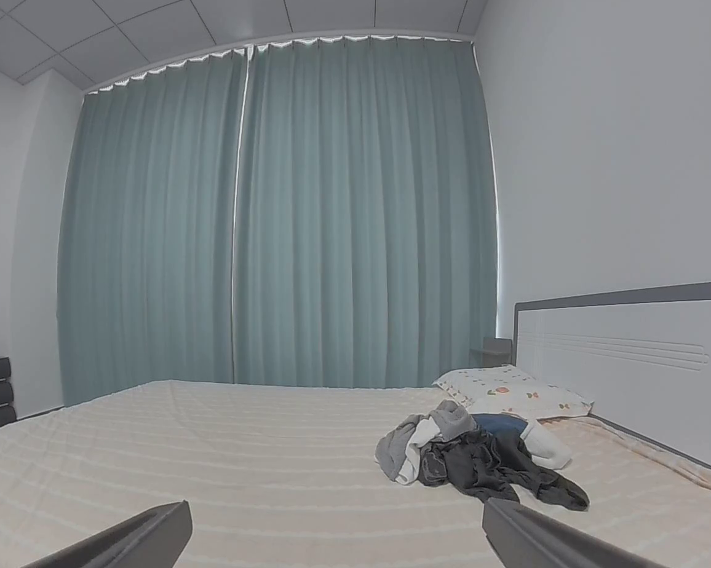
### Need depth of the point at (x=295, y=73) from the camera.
219.7 cm

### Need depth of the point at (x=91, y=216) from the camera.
209.9 cm

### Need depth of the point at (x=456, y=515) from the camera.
45.8 cm

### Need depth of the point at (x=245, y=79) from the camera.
219.9 cm

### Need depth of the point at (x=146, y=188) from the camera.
211.1 cm

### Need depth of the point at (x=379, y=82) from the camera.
217.6 cm

